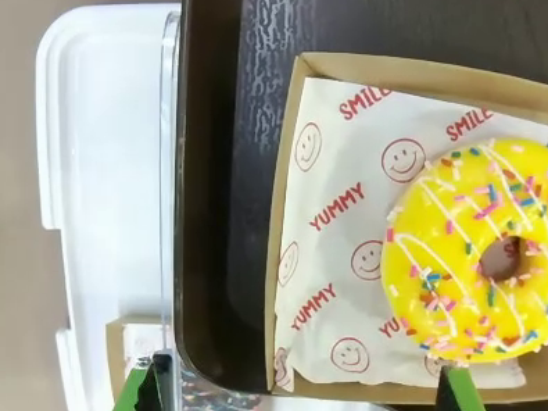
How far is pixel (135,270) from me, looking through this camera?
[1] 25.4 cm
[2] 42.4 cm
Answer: 2
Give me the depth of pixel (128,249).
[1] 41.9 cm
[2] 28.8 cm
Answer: 1
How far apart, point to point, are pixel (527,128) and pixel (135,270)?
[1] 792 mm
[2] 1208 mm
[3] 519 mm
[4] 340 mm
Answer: 4
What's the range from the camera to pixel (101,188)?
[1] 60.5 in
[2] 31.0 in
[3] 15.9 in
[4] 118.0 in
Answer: 3
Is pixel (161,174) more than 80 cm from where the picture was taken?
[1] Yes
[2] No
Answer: 2
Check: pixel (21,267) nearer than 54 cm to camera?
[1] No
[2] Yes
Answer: 2
